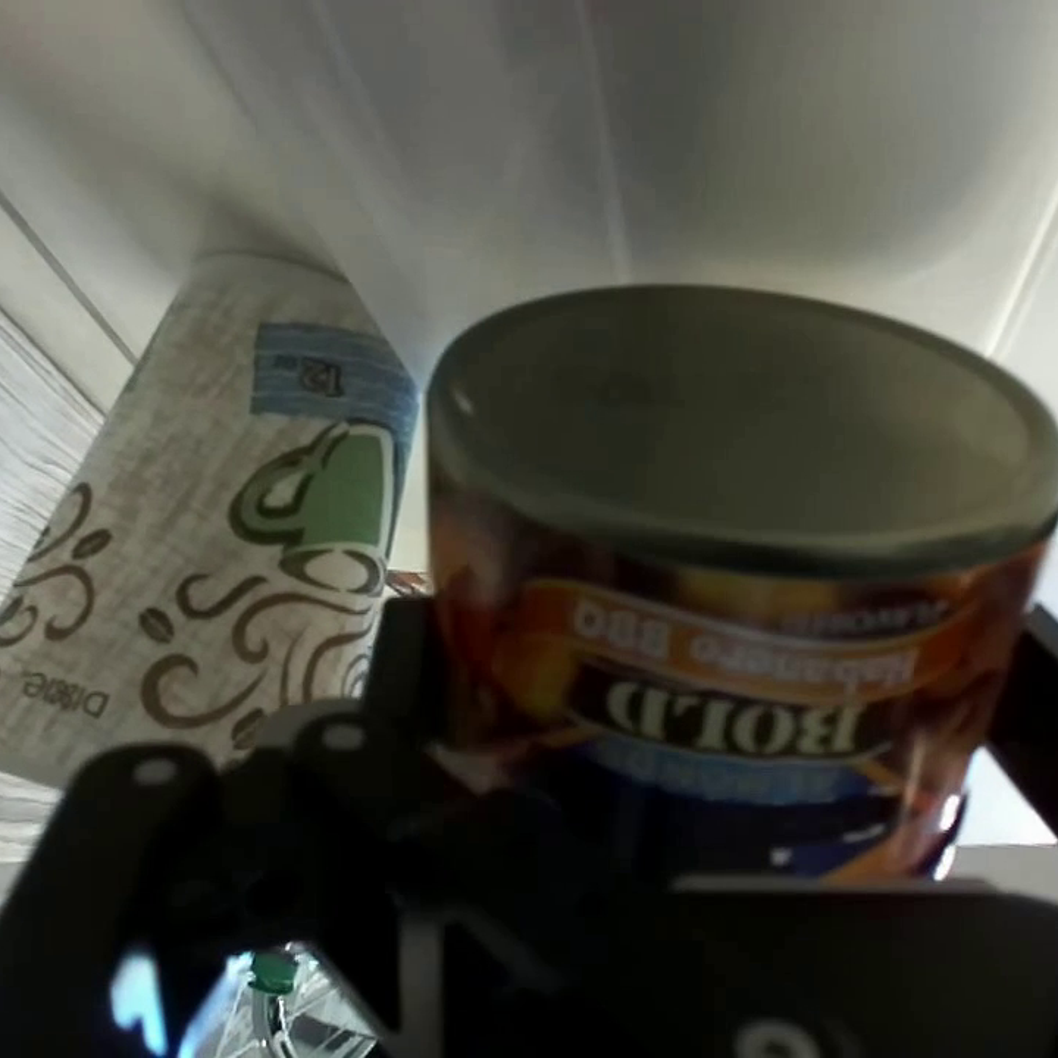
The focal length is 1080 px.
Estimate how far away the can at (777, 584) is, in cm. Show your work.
Physical size ≈ 6.7 cm
Edges: (434, 576), (1032, 590)
Size in pixels = √((1032 − 434)² + (590 − 576)²) = 598 px
Distance from the camera = focal length × physical size ÷ size in pixels = 1080 × 6.7 ÷ 598 = 12.1 cm
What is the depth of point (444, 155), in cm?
17.9
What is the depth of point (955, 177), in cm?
15.2
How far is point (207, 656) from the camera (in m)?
0.198
